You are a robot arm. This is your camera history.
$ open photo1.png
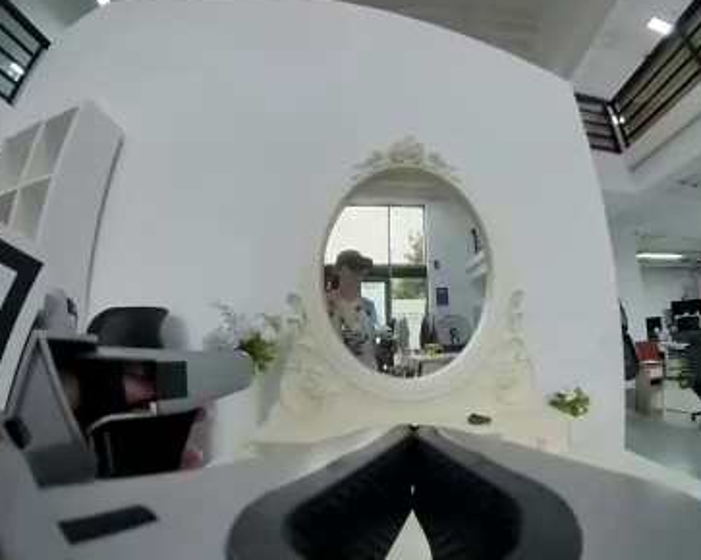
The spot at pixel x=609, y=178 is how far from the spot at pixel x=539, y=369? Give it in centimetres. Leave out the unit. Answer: 284
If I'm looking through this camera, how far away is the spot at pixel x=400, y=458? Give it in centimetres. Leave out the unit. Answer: 9
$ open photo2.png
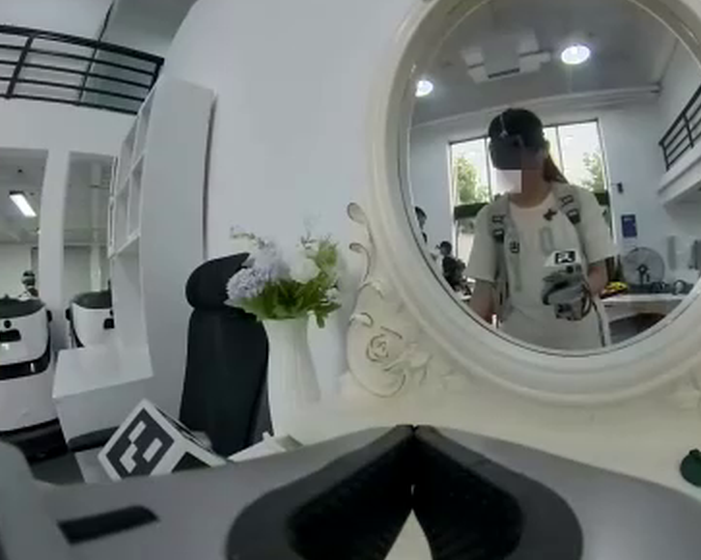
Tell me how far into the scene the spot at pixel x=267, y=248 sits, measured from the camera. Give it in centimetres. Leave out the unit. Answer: 45
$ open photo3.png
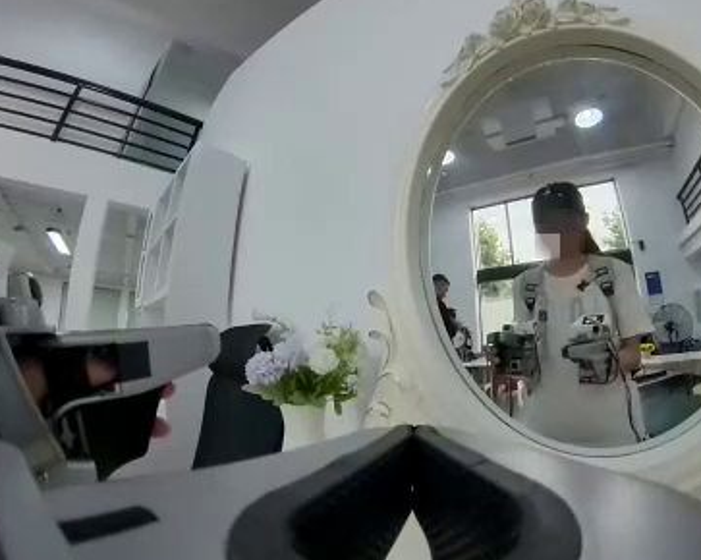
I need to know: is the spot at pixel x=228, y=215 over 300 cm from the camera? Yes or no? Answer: No.
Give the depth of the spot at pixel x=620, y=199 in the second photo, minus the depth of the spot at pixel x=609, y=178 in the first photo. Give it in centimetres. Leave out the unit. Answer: -186
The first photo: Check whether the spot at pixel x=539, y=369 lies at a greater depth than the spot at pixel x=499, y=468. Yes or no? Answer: Yes.
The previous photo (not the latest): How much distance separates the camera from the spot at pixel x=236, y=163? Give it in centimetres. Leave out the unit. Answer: 92
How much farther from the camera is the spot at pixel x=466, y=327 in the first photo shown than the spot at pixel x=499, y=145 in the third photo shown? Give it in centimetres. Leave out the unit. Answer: 35
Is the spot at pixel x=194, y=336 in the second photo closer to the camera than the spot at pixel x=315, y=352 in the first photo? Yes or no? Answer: No.
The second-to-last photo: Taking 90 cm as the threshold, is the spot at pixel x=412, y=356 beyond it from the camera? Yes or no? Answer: No.
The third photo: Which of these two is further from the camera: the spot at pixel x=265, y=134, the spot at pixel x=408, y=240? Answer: spot at pixel x=265, y=134
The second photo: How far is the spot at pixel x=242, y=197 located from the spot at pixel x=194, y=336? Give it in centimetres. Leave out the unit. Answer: 46
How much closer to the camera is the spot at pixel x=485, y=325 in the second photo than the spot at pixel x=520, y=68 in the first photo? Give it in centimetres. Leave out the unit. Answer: 53
